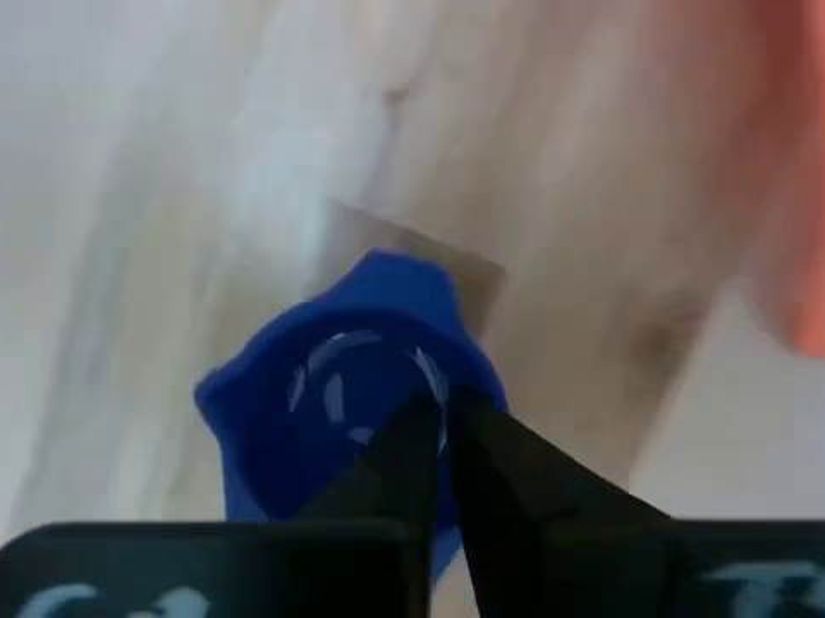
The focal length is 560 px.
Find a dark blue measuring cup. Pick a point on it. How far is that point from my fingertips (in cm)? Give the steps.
Where the fingertips would meet: pixel (438, 412), depth ≈ 11.0 cm
Dark blue measuring cup: pixel (372, 344), depth ≈ 11.3 cm
Forward = object depth − fingertip depth = 11.3 − 11.0 = 0.3 cm
Right of the fingertips ≈ -1.3 cm
Down from the fingertips ≈ -1.3 cm
Distance = √(forward² + right² + down²) = √(0.3² + (-1.3)² + (-1.3)²) = 1.9 cm
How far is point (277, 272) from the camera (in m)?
0.12
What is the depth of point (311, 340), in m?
0.11
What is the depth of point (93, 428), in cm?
12.8
